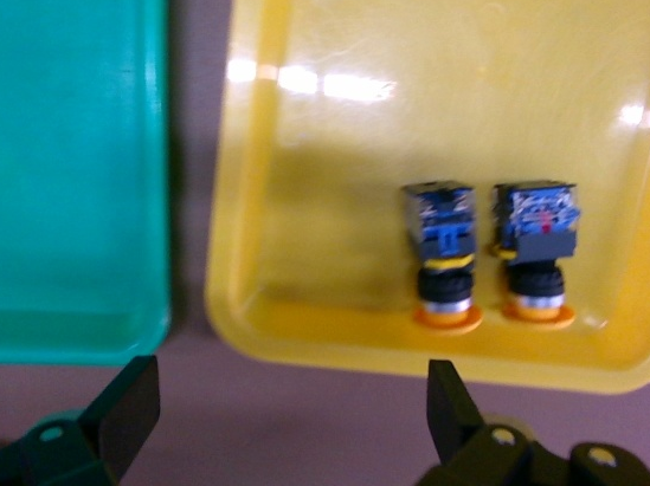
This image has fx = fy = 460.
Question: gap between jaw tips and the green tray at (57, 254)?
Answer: ~6.8 in.

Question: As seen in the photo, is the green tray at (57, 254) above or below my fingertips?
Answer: Above.

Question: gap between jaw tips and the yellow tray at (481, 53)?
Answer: ~7.4 in.

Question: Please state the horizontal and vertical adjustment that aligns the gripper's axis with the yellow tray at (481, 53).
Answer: Right: 3.7 in; up: 5.1 in.

